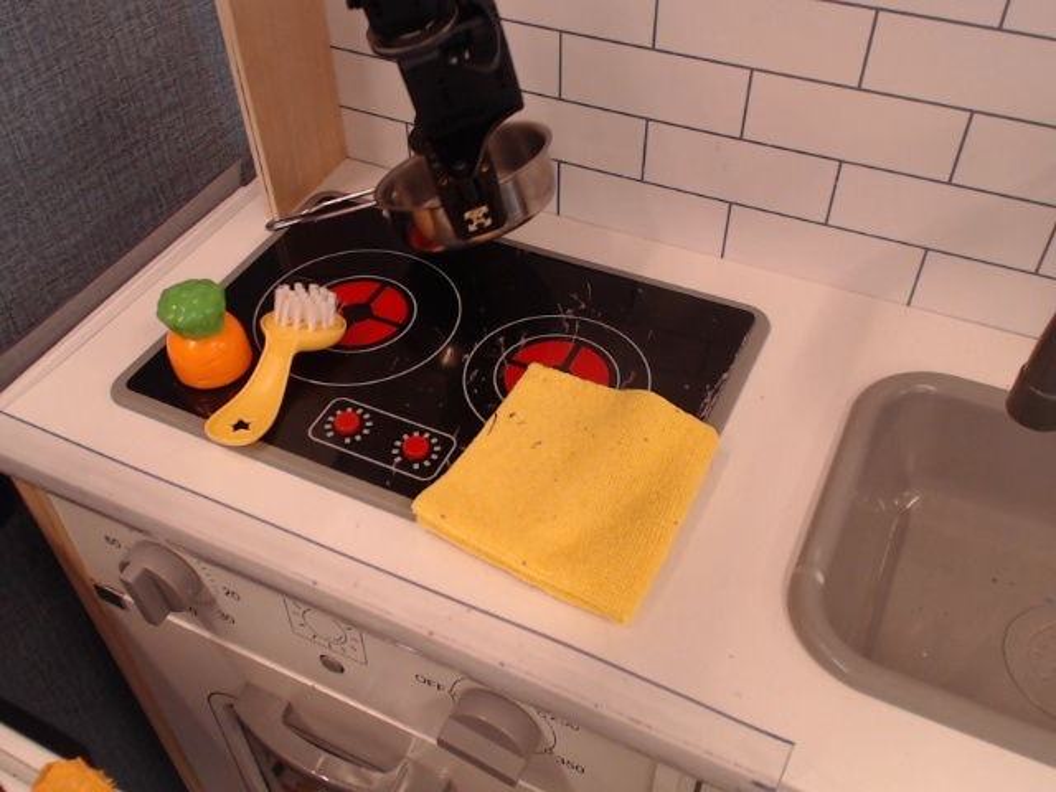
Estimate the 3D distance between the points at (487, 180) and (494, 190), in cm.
0.7
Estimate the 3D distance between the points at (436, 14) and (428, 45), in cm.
1.3
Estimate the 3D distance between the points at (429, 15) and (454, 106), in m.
0.043
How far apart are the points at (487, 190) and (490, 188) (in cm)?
0.2
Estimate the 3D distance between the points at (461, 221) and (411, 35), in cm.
9.9
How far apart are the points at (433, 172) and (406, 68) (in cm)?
5.0
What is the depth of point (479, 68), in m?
0.428
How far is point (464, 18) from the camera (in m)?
0.418
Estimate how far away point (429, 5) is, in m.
0.403
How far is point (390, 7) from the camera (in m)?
0.404
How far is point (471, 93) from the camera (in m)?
0.436
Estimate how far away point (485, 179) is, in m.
0.462
